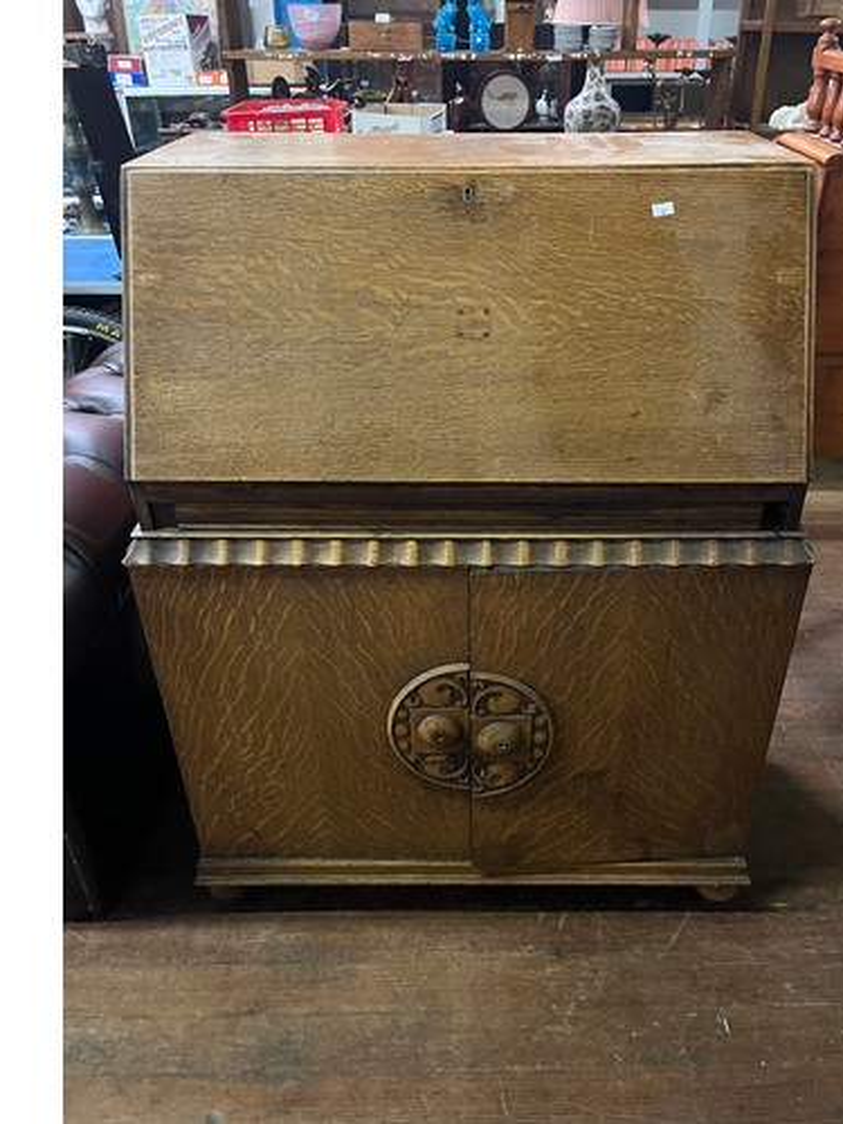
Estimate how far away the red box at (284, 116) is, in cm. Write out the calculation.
Edges: (220, 116), (348, 116)
True size ≈ 28.2 cm
Apparent size = 348 - 220 = 128 px
Focal length ≈ 920 px
Depth = focal length * true size / apparent size = 920 * 28.2 / 128 = 202.7 cm
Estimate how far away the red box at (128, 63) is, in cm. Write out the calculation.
Edges: (107, 63), (143, 64)
True size ≈ 12.2 cm
Apparent size = sqrt((143 - 107)^2 + (64 - 63)^2) = 36 px
Depth = focal length * true size / apparent size = 920 * 12.2 / 36 = 311.8 cm
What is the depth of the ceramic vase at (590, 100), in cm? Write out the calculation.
Edges: (592, 63), (592, 133)
True size ≈ 18.2 cm
Apparent size = 133 - 63 = 70 px
Depth = focal length * true size / apparent size = 920 * 18.2 / 70 = 239.2 cm
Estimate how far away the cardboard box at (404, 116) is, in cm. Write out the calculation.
Edges: (350, 118), (447, 118)
True size ≈ 25.4 cm
Apparent size = 447 - 350 = 97 px
Depth = focal length * true size / apparent size = 920 * 25.4 / 97 = 240.9 cm
